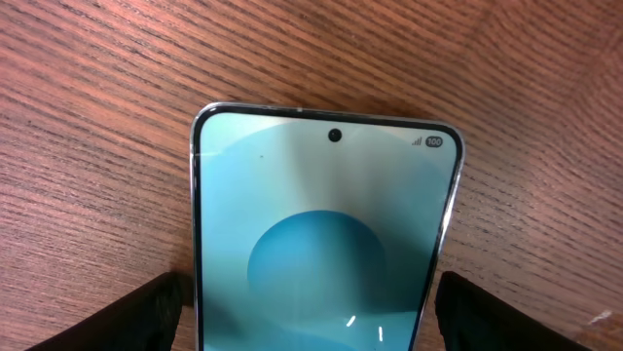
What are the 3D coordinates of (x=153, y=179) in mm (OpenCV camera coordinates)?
(-44, 1, 88)

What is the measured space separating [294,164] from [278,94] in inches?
0.78

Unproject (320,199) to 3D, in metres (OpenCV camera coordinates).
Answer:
(0.002, 0.006, 0.083)

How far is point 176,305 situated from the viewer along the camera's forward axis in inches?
3.64

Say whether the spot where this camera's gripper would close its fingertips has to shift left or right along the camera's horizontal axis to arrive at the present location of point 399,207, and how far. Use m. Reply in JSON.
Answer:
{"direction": "right", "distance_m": 0.025}

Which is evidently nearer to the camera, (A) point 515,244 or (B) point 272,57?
(B) point 272,57

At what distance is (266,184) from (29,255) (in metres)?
0.07

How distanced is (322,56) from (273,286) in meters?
0.07

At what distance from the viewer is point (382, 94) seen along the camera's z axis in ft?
0.28

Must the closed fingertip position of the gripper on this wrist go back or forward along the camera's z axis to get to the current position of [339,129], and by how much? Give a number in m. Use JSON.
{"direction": "back", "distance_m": 0.017}

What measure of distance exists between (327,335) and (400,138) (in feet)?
0.21

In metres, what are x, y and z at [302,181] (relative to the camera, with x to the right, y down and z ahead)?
(-0.003, 0.001, 0.081)

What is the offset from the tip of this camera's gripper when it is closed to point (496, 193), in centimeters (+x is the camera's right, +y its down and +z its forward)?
(6.0, -2.8, 0.5)

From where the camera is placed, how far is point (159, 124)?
0.08 metres

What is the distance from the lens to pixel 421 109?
0.09 m

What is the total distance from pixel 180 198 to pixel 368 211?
0.174 feet

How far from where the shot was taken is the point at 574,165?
100 mm

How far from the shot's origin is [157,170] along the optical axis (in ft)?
0.28

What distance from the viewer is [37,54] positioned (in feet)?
0.25

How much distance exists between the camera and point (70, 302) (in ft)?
0.32

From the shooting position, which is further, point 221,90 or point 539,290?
point 539,290

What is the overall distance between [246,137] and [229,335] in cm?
6.1

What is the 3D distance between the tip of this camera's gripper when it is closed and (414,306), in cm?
3.2

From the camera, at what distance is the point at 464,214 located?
10.1 centimetres

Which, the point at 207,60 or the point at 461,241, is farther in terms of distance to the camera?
the point at 461,241
